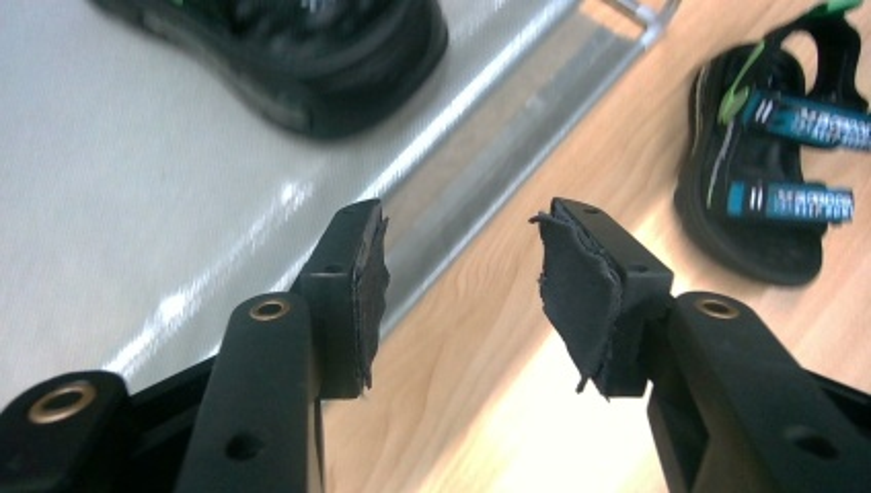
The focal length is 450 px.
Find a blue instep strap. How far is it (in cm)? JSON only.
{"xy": [824, 126], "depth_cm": 25.2}
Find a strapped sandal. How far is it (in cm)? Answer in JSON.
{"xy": [756, 216], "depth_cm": 27.5}
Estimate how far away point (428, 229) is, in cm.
33.7
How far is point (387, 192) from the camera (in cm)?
14.5
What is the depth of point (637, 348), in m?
0.083
